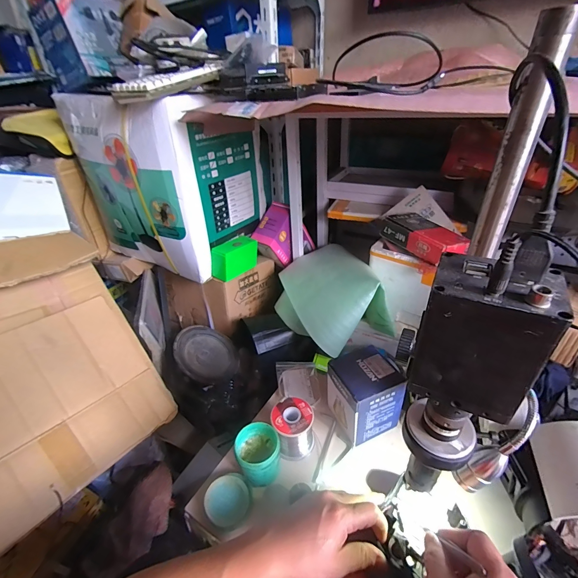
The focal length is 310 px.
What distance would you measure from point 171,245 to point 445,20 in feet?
3.661

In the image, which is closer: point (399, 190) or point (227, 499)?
point (227, 499)

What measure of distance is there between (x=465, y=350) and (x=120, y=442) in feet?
2.233

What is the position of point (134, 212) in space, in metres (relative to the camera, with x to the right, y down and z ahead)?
(-0.445, -0.219, 0.882)

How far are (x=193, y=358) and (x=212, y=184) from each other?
1.692ft

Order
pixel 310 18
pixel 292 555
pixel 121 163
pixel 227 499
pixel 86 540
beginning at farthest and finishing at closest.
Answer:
1. pixel 310 18
2. pixel 121 163
3. pixel 86 540
4. pixel 227 499
5. pixel 292 555

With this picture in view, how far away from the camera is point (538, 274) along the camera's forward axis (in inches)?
6.53

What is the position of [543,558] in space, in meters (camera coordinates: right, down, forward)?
(0.263, 0.279, 0.317)

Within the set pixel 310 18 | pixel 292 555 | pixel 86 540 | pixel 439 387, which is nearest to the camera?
pixel 439 387

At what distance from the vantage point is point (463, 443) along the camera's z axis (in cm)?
25.4

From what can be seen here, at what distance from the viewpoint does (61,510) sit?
2.139ft

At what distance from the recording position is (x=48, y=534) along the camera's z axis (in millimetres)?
624

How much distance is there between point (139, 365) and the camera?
0.705m

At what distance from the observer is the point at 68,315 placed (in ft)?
2.144

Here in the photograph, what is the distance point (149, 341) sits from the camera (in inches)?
34.55

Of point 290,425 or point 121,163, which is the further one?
point 121,163

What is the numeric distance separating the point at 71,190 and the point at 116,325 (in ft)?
1.802

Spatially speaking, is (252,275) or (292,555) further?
(252,275)

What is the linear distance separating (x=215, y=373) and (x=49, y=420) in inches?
17.35

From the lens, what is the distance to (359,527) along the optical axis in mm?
331

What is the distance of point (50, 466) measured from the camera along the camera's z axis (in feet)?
1.776

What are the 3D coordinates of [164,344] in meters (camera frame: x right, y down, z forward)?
(-0.383, 0.170, 0.945)

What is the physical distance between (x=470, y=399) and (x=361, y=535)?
0.824 ft
